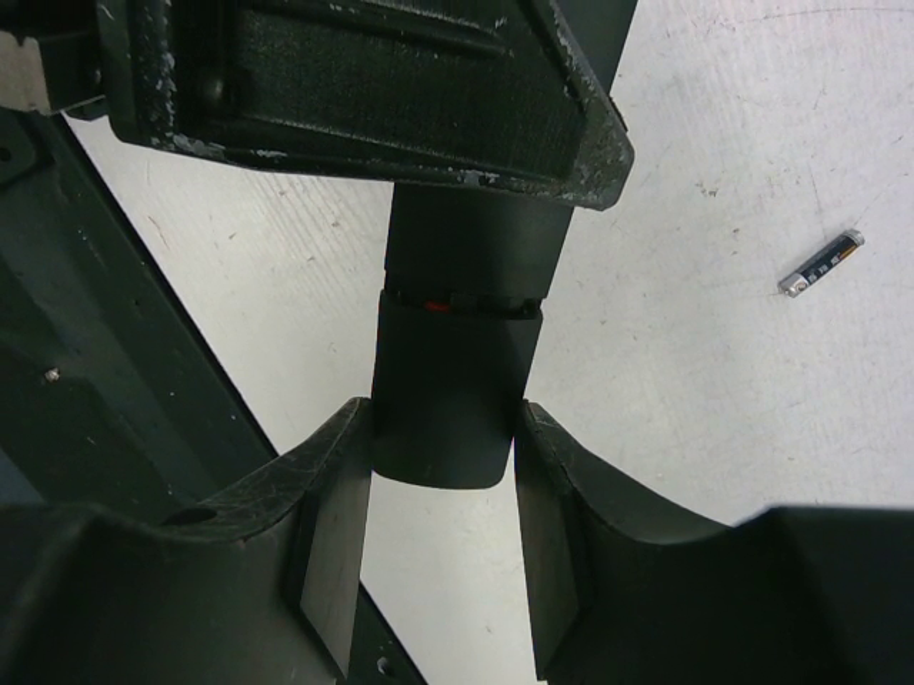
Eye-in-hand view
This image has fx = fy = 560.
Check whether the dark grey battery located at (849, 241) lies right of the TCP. Yes
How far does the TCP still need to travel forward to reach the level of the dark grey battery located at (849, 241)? 135 millimeters
